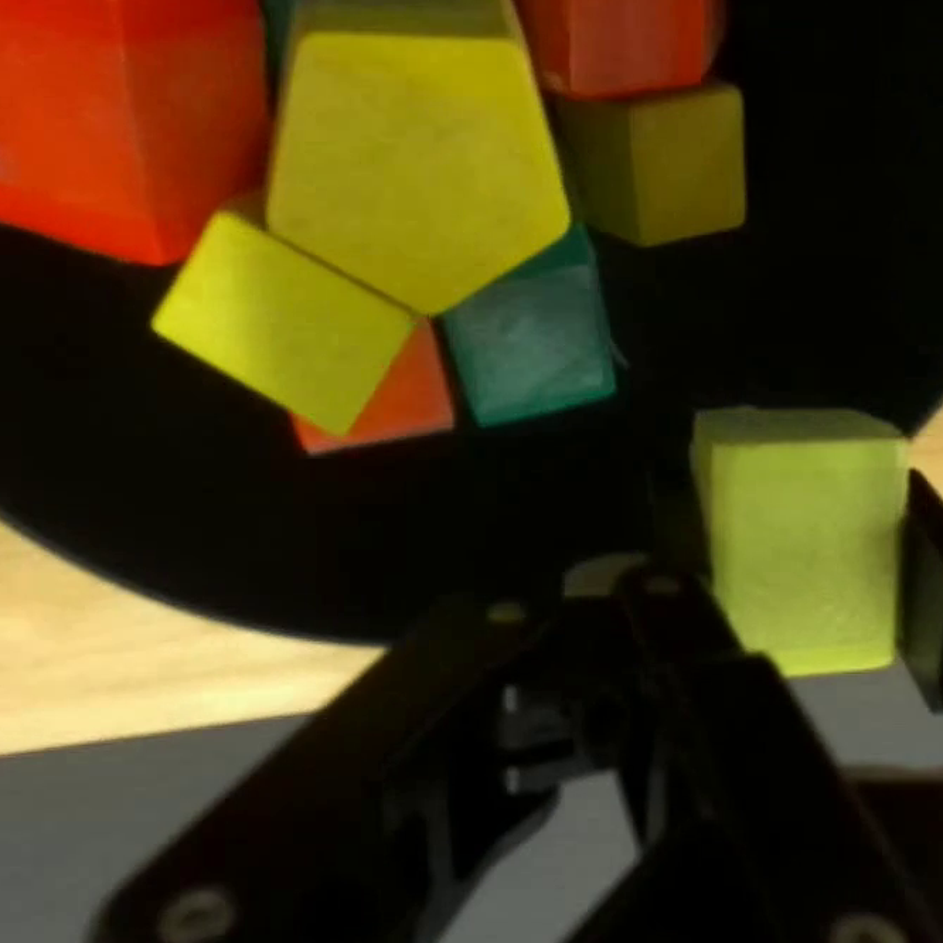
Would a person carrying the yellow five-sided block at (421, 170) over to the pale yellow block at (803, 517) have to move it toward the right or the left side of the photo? right
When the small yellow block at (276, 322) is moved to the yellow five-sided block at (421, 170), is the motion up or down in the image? up
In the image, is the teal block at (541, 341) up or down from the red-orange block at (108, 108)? down
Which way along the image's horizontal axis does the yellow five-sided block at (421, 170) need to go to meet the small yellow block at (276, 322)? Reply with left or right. left
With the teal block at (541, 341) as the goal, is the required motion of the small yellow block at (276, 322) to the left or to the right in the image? right
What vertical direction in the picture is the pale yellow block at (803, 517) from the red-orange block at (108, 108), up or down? down
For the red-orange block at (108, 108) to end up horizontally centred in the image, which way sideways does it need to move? right
